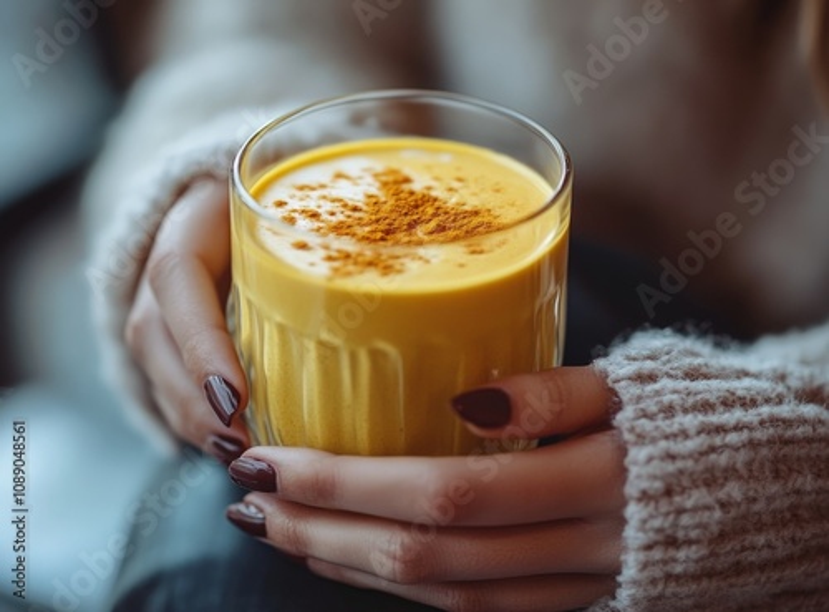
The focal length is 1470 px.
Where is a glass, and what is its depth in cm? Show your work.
Position in the image: (395, 312)
Opposite edges: (286, 442), (508, 110)
Span in pixels = √((508 − 286)² + (442 − 110)²) = 399 px
Actual span ≈ 9.8 cm
Depth = focal length × actual span ÷ span in pixels = 1470 × 9.8 ÷ 399 = 36.1 cm
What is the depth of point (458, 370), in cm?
35.7
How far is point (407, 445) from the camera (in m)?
0.366
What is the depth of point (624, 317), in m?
0.483
